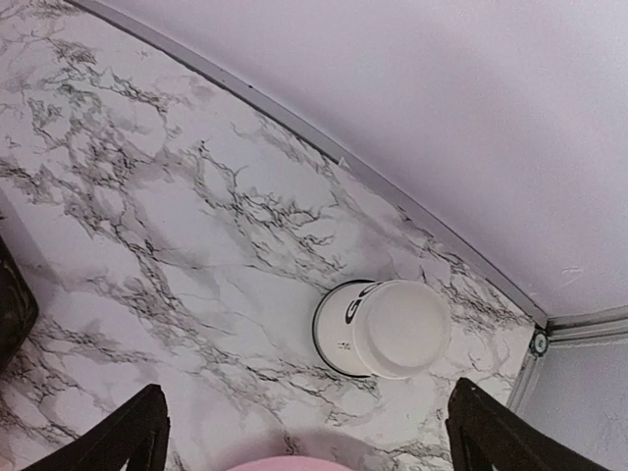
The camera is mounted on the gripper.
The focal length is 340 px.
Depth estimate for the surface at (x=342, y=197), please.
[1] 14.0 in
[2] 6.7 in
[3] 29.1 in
1
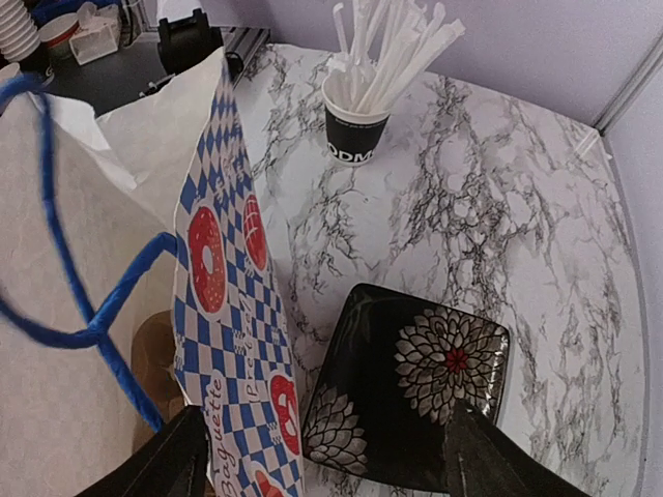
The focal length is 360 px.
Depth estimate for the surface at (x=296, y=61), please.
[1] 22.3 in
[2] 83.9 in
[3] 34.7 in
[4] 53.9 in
1
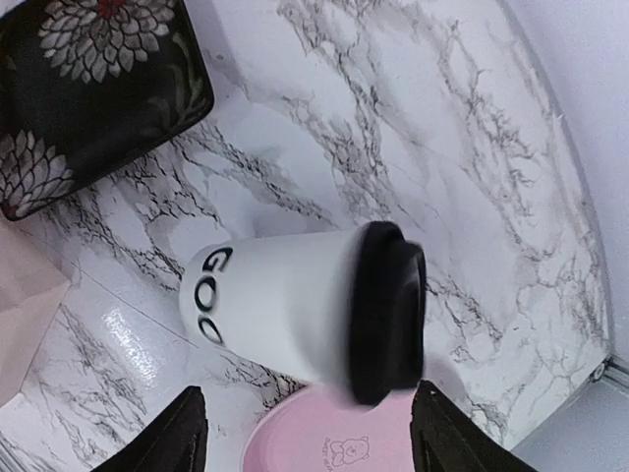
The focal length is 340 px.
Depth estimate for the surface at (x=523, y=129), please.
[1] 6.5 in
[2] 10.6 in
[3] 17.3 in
2
